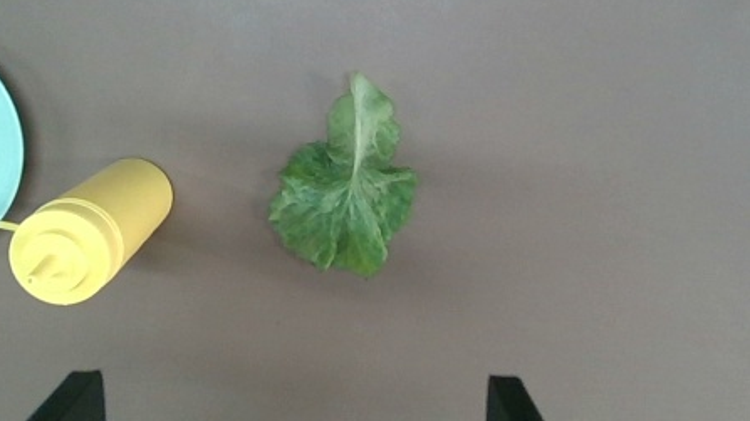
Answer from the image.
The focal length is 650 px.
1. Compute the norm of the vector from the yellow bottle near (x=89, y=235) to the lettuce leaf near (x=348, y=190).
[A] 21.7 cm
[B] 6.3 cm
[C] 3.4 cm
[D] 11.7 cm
A
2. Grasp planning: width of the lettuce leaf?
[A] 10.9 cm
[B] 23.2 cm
A
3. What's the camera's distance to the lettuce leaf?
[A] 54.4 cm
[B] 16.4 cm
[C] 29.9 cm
A
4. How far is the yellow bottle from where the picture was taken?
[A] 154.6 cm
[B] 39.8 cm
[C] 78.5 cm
B
